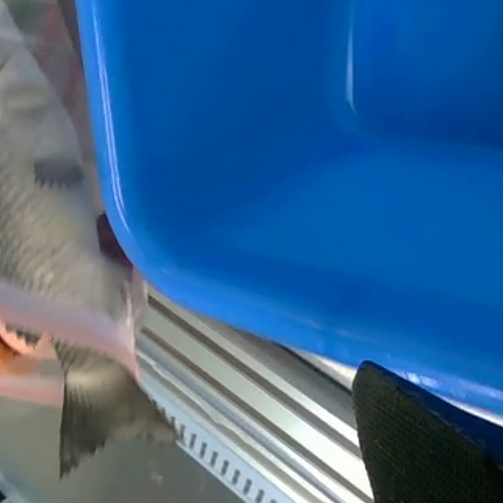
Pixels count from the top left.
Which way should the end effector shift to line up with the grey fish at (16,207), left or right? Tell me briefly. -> Looks like left.
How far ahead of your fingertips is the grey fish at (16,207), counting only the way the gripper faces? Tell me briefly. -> Approx. 5.2 inches.
